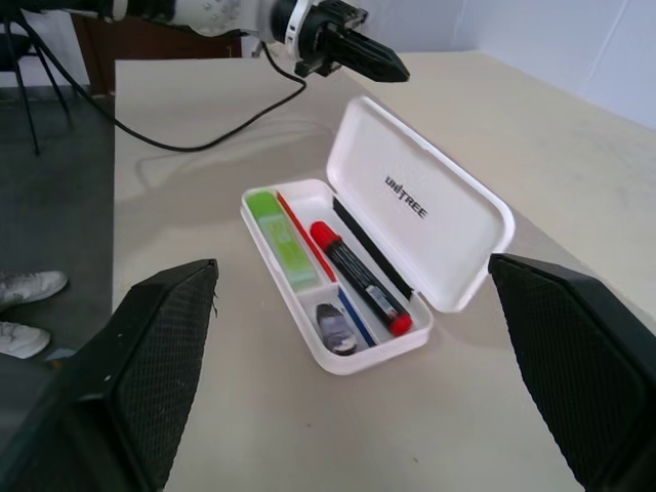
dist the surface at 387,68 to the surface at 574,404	34.9 cm
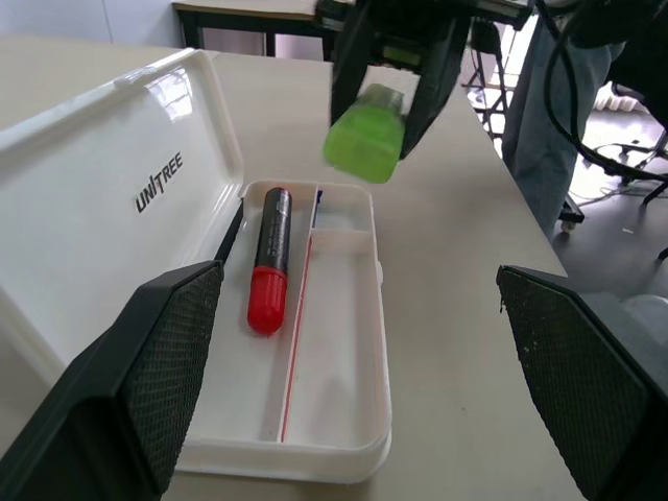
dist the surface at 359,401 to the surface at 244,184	20.7 cm
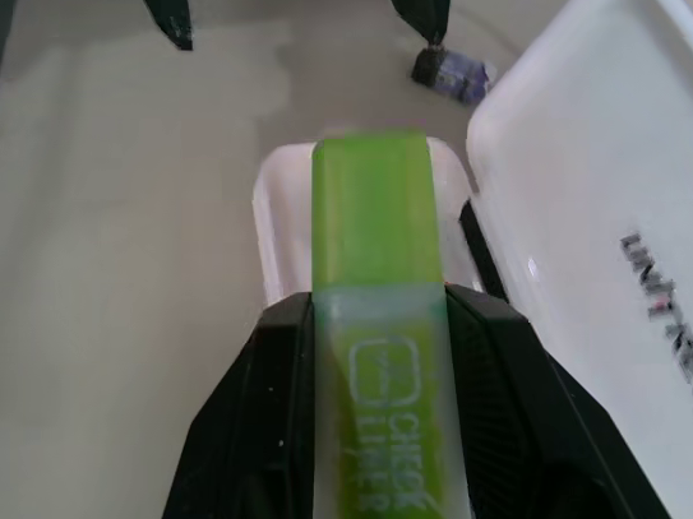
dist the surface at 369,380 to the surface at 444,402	1.2 cm
